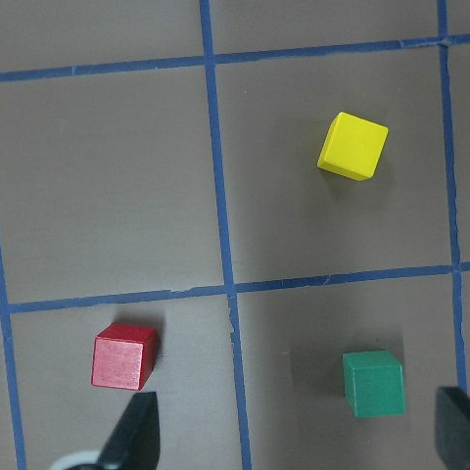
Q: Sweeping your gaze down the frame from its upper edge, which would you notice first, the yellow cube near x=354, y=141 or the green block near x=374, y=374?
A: The yellow cube
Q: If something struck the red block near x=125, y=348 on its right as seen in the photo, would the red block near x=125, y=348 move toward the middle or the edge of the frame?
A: The edge
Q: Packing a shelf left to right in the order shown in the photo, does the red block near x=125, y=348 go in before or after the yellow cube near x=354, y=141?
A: Before
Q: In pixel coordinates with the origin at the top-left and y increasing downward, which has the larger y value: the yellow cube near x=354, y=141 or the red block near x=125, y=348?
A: The red block
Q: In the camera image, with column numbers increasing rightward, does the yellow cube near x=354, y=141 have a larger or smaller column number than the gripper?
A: Larger
